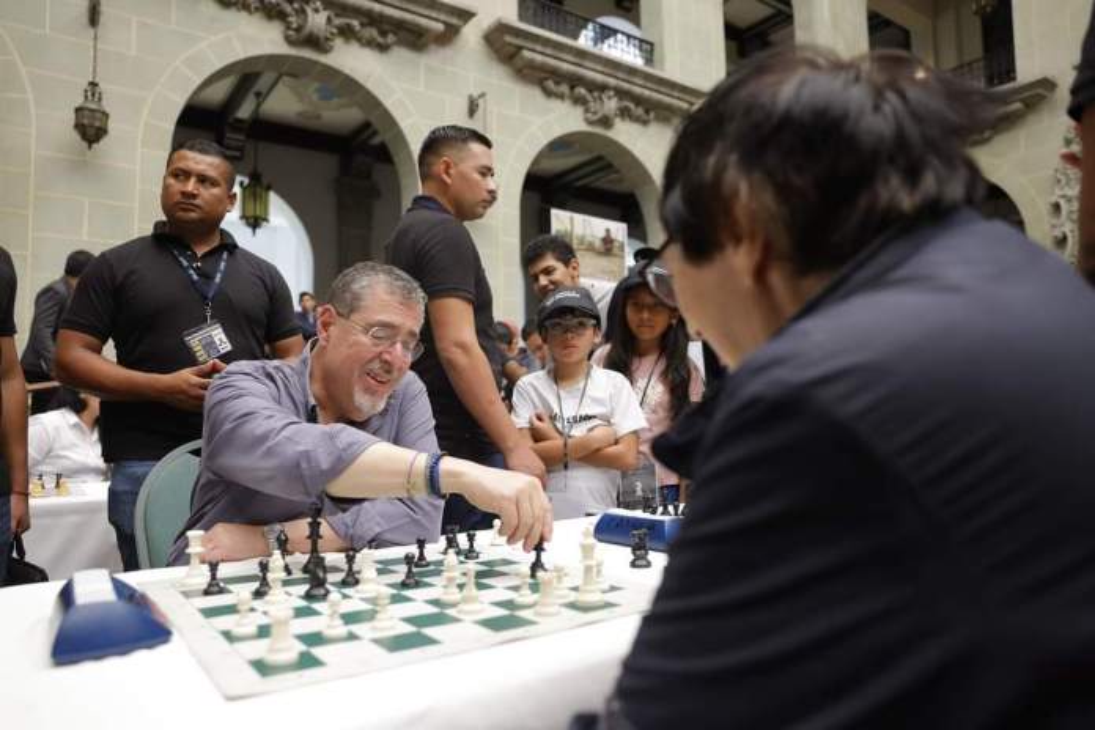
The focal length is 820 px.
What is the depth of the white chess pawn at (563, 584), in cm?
143.1
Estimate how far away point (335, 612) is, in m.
1.21
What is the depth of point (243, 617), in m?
1.22
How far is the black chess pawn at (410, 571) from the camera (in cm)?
153.6
